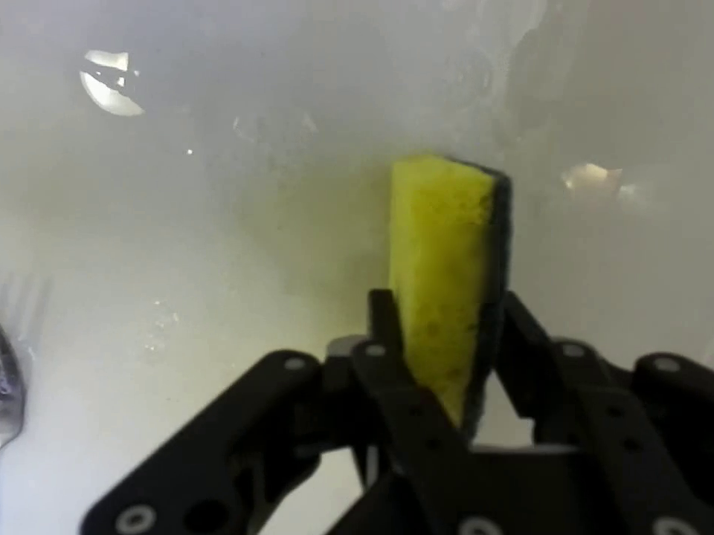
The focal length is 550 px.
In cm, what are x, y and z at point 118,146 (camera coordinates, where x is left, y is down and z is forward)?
(7.9, -4.0, 17.8)

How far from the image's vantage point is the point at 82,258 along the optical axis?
7.44 inches

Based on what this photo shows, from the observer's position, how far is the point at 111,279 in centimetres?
19.3

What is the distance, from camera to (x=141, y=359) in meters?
0.20

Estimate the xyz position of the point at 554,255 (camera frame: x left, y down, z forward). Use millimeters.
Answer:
(-74, -4, 209)

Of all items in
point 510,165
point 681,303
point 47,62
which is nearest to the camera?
point 47,62

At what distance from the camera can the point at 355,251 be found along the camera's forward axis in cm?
20.0

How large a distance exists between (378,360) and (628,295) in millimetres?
138

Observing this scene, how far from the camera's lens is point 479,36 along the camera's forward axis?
0.18 metres

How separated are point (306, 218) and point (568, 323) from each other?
111 mm

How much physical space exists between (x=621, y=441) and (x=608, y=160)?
136mm

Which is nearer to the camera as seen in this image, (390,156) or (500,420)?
(390,156)

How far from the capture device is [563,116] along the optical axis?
192 millimetres

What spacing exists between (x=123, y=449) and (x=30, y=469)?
38 mm

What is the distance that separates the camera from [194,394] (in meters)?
0.21

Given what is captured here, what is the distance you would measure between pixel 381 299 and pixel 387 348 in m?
0.03

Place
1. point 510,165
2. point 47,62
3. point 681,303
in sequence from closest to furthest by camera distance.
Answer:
point 47,62 < point 510,165 < point 681,303

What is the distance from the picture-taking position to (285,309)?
0.20 meters

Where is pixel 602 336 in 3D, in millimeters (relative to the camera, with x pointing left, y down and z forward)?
(-98, 28, 221)

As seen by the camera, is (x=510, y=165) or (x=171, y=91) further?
(x=510, y=165)

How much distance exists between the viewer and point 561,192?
201 millimetres

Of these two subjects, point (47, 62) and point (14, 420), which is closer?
point (47, 62)

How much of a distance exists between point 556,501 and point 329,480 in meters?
0.16
